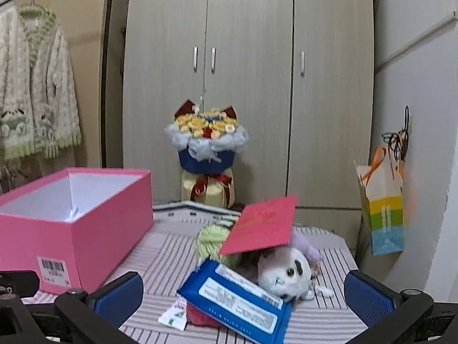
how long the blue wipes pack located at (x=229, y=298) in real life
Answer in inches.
5.0 inches

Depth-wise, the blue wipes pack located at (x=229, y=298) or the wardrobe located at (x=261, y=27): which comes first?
the blue wipes pack

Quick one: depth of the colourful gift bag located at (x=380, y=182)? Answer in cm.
88.4 centimeters

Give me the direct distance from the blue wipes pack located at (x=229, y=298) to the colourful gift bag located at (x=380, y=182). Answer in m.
0.715 meters

